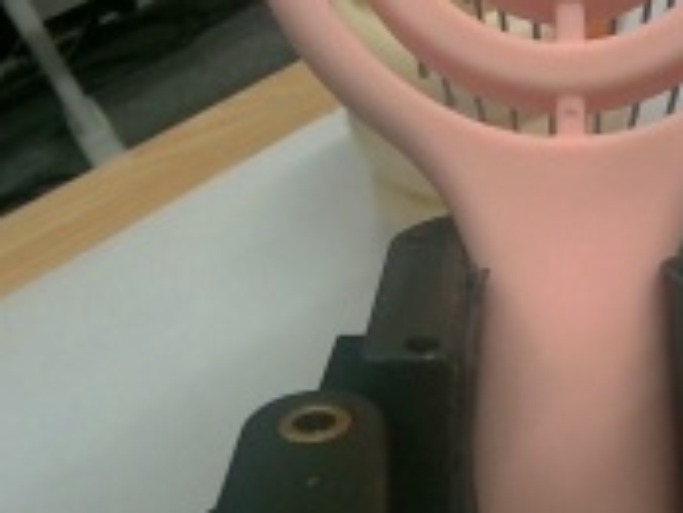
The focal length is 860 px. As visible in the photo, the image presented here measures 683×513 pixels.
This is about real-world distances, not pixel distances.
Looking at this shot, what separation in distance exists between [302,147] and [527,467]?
0.326m

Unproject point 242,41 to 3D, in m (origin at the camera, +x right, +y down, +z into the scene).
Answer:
(-0.205, -0.467, 1.923)

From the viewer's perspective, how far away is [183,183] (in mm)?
446

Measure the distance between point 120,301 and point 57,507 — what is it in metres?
0.093

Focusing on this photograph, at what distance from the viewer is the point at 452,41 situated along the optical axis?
0.082 metres

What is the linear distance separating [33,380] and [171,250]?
0.074 metres

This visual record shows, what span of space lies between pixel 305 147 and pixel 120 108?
5.028ft

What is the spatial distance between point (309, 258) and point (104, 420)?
0.095m

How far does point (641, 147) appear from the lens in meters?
0.080

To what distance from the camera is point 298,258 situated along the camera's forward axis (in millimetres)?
348

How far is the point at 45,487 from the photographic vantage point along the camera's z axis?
0.985 ft

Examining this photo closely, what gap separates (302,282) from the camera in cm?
33.7

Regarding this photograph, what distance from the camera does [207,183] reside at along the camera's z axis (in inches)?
16.00

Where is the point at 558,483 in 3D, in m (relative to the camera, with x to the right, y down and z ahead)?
(0.023, 0.024, 0.087)

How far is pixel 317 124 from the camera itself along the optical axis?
41.6 cm

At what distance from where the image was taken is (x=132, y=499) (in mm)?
285

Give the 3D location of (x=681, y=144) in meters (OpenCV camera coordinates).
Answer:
(0.033, -0.011, 0.079)

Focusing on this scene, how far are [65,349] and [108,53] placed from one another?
71.47 inches
